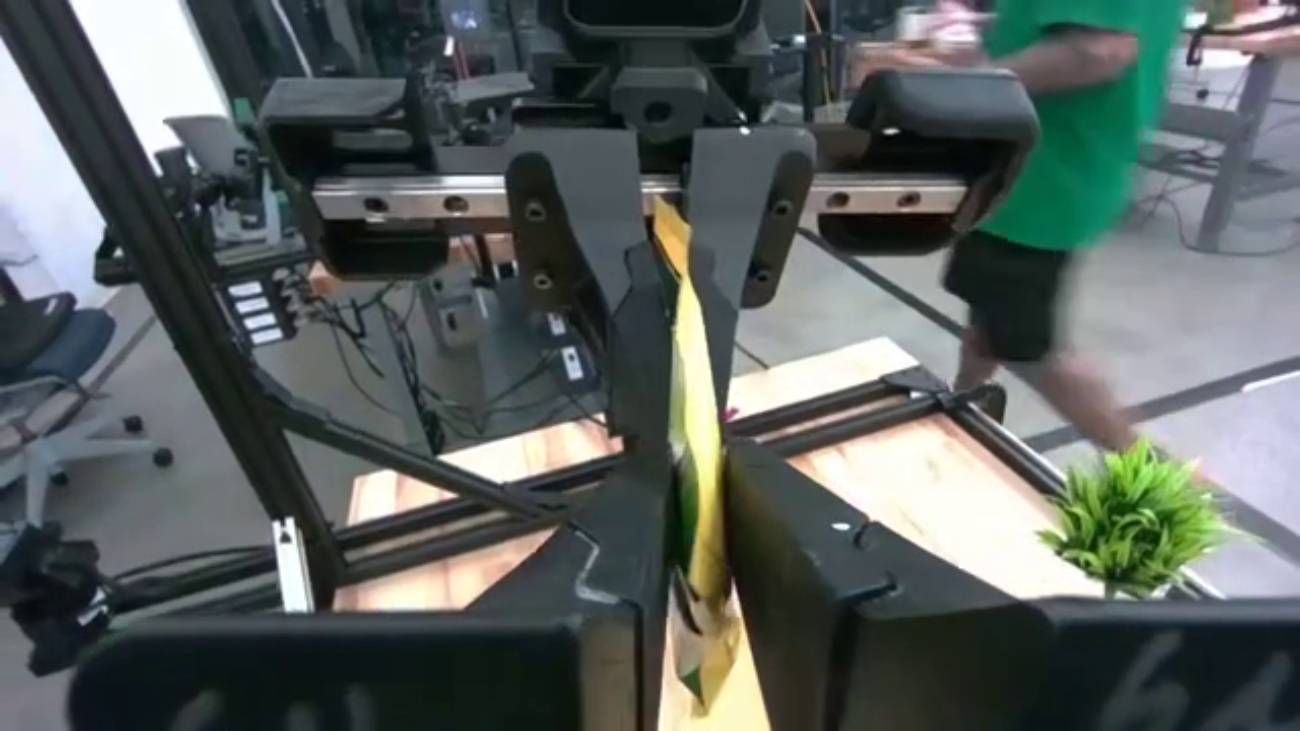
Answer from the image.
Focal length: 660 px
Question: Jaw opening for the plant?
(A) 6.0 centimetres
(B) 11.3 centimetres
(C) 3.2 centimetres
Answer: B

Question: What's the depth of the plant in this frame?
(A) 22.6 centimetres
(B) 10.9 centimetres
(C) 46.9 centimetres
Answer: C

